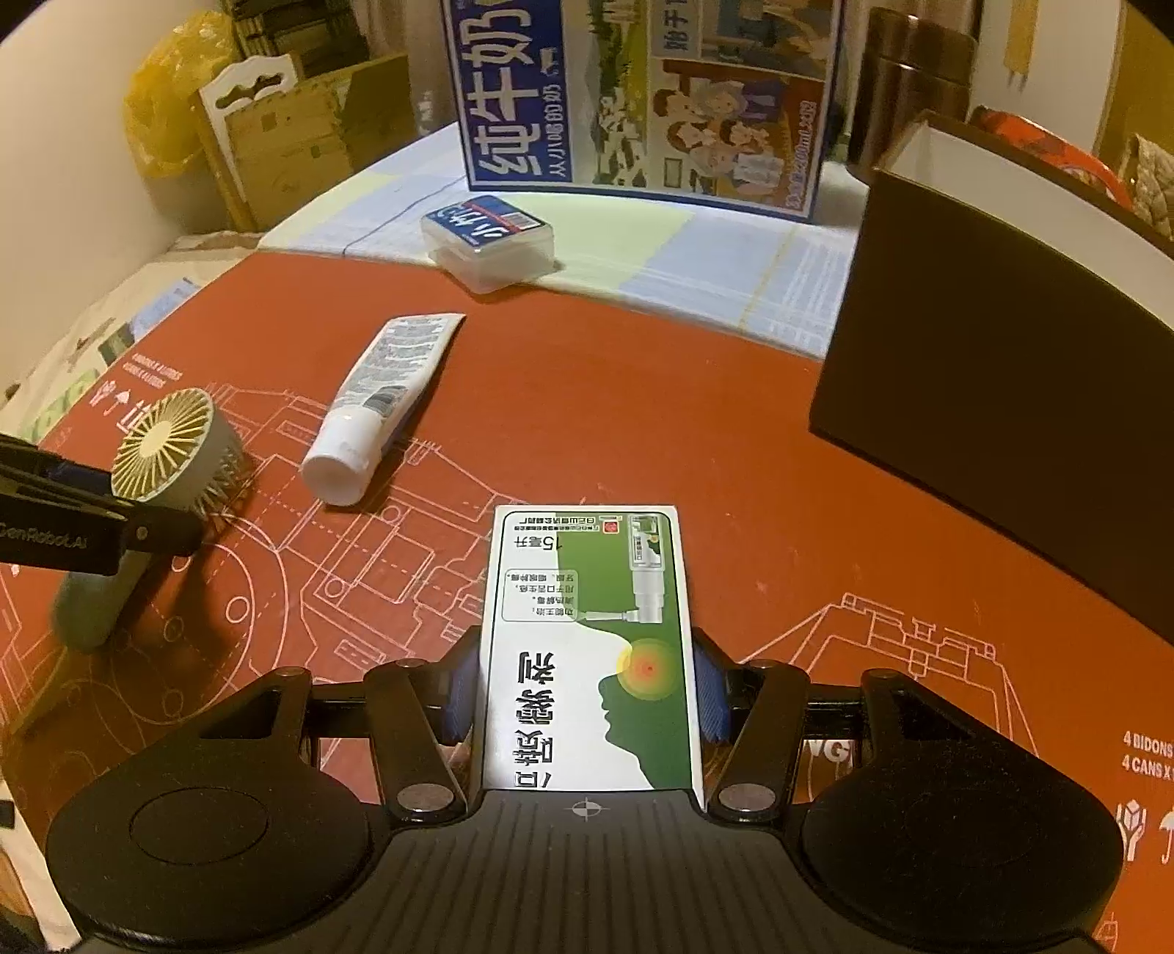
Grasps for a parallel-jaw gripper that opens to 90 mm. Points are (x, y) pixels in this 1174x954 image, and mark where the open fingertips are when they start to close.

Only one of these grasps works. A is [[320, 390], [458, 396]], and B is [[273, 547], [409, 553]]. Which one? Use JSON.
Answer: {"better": "A", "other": "misses"}

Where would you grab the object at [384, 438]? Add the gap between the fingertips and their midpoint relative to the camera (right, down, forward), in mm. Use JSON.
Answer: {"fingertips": [[307, 398], [461, 413]], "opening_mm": 85, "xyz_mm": [-94, -47, 235]}

